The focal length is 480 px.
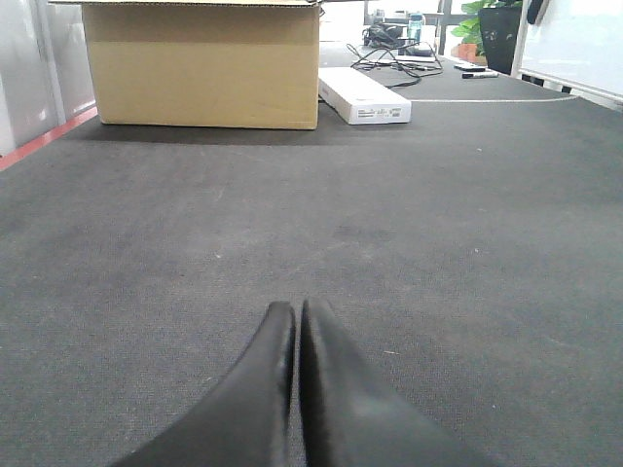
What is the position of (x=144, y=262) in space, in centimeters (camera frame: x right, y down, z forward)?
(-16.3, 5.3, 50.0)

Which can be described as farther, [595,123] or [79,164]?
[595,123]

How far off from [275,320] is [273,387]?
0.03 m

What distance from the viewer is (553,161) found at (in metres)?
0.84

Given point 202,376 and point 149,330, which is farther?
point 149,330

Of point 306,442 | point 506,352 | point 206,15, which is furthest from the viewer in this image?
point 206,15

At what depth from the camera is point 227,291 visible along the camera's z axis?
452mm

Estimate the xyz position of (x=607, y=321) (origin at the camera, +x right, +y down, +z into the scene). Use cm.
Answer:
(26.1, 9.4, 41.7)

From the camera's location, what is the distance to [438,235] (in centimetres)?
56.6

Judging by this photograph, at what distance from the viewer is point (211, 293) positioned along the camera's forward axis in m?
0.45

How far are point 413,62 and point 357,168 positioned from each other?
58.93 inches

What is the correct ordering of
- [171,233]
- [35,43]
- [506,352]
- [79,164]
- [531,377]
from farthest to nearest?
[35,43] → [79,164] → [171,233] → [506,352] → [531,377]

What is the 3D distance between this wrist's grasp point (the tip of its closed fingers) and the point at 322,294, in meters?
0.33

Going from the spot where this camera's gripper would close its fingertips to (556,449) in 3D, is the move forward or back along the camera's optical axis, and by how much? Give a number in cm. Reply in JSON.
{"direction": "forward", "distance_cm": 17.7}

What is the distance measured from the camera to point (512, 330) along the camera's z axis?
15.88 inches

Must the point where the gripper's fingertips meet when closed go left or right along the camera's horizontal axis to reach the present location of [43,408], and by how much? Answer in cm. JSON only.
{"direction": "left", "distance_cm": 17.2}

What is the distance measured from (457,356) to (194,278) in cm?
24.9

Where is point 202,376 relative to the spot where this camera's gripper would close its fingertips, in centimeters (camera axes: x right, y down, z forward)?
(-7.2, 8.9, 23.0)

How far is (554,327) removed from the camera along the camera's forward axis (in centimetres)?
40.8

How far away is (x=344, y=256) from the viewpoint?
51.7 centimetres

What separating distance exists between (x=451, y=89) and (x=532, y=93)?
0.761 feet

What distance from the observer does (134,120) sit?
40.26 inches

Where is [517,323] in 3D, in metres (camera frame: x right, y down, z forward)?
(0.182, 0.095, 0.412)

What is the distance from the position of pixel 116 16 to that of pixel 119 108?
18.1cm

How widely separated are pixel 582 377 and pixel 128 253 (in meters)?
0.43

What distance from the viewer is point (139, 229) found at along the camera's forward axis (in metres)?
0.57
